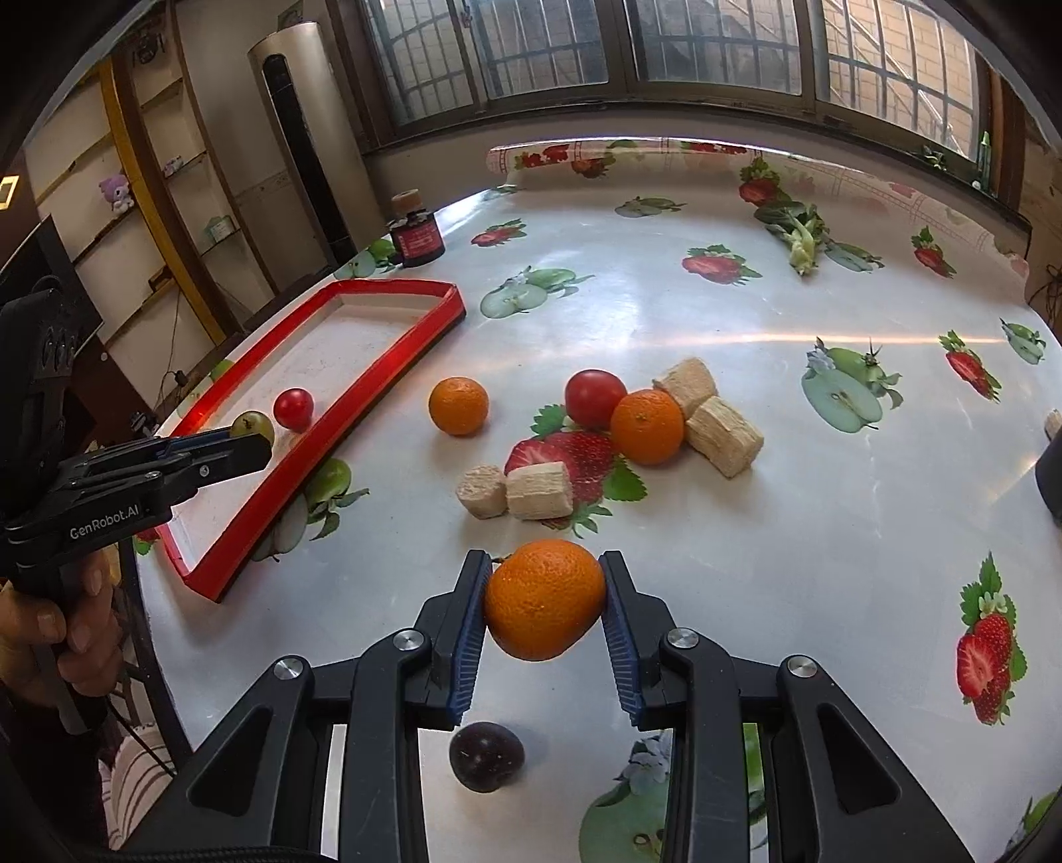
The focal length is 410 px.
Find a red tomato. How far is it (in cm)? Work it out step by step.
Location: (591, 393)
Edge pixels: (577, 424), (606, 371)
Apparent size = sqrt((606 - 577)^2 + (424 - 371)^2) = 60 px
Real size ≈ 3.2 cm
Distance from the camera = focal length * real size / apparent size = 410 * 3.2 / 60 = 21.9 cm
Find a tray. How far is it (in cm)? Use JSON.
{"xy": [356, 336], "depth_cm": 34.6}
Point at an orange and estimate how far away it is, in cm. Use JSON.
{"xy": [543, 597], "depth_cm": 9.3}
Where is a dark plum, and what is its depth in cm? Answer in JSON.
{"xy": [484, 750], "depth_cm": 11.4}
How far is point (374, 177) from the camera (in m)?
1.69
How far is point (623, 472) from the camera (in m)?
0.20
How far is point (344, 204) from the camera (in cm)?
151.8
